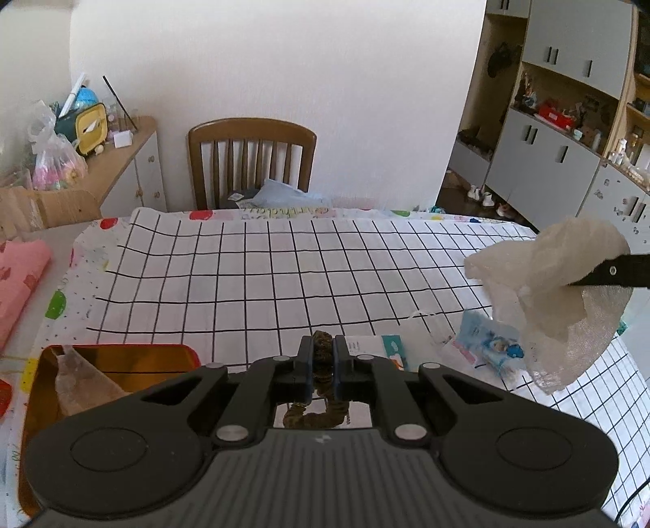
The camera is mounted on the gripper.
From the camera, how far is the point at column 170, row 177? I need it in centimetres. Answer: around 107.2 centimetres
From the camera, how far is the point at column 519, row 156? I need it in centimetres. Answer: around 202.4 centimetres
From the camera, how far is the point at column 189, row 198? I need it in centimetres. Answer: around 115.6 centimetres
From the camera, how far is the point at column 215, row 244? I need it in centimetres. Answer: around 46.0 centimetres
From the camera, how far is the point at column 432, row 135? I need it in centimetres. Answer: around 123.5 centimetres
From the camera, how far is the point at column 303, row 103? I need it in centimetres. Answer: around 102.5 centimetres
Where along the depth axis is the point at column 359, row 11, counting from the camera? I need it in centimetres. Answer: around 80.6 centimetres
